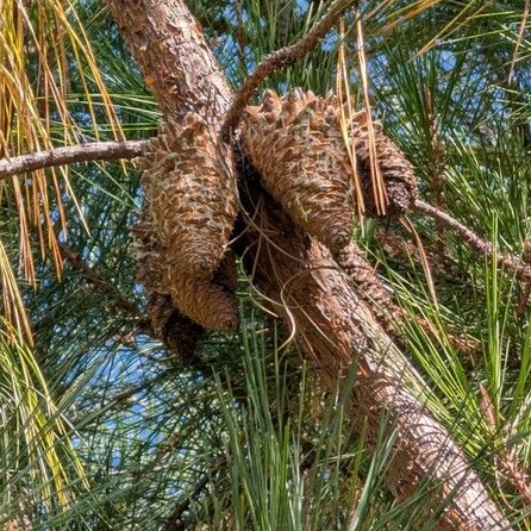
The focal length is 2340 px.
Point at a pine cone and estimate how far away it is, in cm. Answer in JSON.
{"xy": [191, 194], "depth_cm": 162.6}
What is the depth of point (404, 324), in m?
1.778
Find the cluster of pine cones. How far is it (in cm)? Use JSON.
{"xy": [212, 199], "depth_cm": 162.6}
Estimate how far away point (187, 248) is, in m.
1.617
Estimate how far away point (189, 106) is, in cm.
169.9
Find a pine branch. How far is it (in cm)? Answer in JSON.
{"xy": [294, 50], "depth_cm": 159.2}
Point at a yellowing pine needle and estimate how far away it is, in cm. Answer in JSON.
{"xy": [369, 118], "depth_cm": 167.6}
